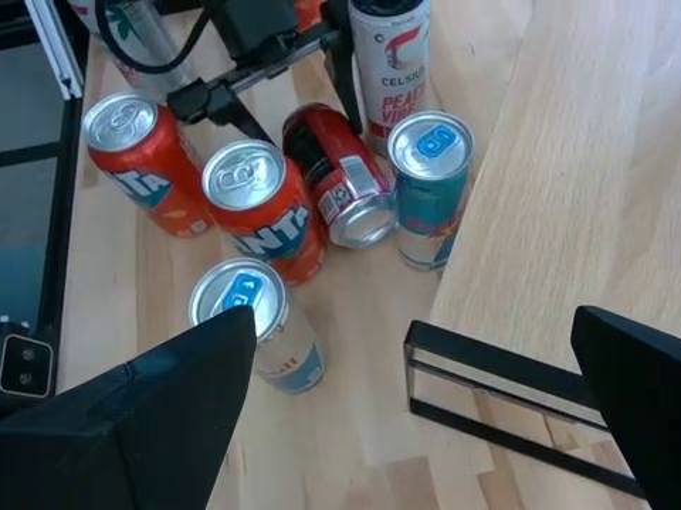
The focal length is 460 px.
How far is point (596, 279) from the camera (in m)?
0.221
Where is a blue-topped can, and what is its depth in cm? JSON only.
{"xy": [430, 140], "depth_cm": 28.1}
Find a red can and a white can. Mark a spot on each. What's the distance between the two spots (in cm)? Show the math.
Red can: pixel (348, 184), depth ≈ 35.2 cm
White can: pixel (389, 36), depth ≈ 31.4 cm
Difference across the image ≈ 10.1 cm
Depth difference = 35.2 - 31.4 = 3.8 cm
Total distance = sqrt(difference across the image^2 + depth difference^2) = sqrt(10.1^2 + 3.8^2) = 10.8 cm
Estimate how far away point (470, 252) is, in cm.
23.2
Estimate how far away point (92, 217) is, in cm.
43.4
